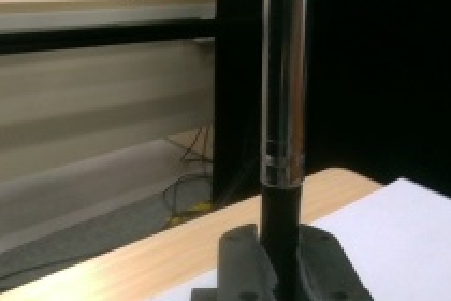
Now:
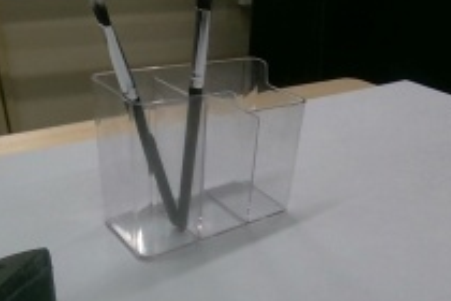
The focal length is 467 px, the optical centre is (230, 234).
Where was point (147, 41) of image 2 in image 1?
[97, 85]
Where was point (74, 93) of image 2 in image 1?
[17, 146]
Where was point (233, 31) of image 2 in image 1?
[190, 68]
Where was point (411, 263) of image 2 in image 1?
out of view
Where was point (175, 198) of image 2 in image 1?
out of view
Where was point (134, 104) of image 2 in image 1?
out of view
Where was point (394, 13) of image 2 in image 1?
[364, 63]
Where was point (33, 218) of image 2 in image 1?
out of view
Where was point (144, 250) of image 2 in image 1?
out of view
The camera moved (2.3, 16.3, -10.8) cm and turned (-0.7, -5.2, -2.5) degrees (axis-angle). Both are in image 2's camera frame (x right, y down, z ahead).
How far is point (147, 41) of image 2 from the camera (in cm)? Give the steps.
In image 1: (97, 85)
Lens distortion: small
With the camera's turn undone = (97, 85) rotated by (0.7, 5.2, 2.5) degrees = (148, 77)
Shift in y = 77 - 41 = 36 px
Pixels from centre = 77 - 234 = -157 px
Depth = (focal length · move down - pixels from centre · move ahead) / shift = (467 · 16.3 - (-157) · (-10.8)) / 36 = (7612.1 - 1695.6) / 36 = 5916.5 / 36 = 164.3 cm
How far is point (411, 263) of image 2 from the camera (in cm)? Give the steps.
In image 1: out of view, so can't triangulate
Depth ≈ 31.3 cm
